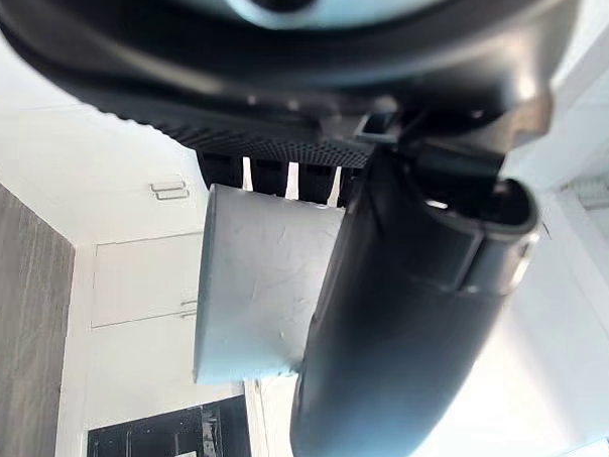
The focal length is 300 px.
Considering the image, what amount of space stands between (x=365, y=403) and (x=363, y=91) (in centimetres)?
7.2

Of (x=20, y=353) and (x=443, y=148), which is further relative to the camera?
(x=20, y=353)

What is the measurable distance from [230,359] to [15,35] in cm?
9.7

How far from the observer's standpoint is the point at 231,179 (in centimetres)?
12.4

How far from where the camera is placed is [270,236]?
0.361 feet

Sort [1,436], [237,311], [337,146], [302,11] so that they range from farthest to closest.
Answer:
1. [1,436]
2. [237,311]
3. [337,146]
4. [302,11]

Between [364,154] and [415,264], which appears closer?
[415,264]

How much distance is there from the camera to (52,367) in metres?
1.234

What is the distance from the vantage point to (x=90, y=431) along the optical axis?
1246 mm

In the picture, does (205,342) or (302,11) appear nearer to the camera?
(302,11)

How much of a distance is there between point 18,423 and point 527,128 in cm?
150.1

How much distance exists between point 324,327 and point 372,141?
4.6 cm

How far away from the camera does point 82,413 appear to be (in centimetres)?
127.5

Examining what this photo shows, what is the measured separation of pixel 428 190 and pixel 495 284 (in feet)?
0.076

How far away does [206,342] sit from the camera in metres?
0.104

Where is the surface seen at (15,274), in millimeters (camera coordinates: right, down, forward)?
(-1018, 165, 1141)

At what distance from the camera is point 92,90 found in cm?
6.1

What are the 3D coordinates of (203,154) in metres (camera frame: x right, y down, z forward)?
(-0.037, -0.027, 0.115)

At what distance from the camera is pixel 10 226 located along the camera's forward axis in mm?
1161

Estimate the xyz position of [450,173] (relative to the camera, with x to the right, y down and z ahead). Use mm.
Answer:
(29, -11, 60)

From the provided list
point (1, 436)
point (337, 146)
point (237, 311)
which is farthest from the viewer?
point (1, 436)

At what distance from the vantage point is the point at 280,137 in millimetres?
68

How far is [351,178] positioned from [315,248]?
2.9cm
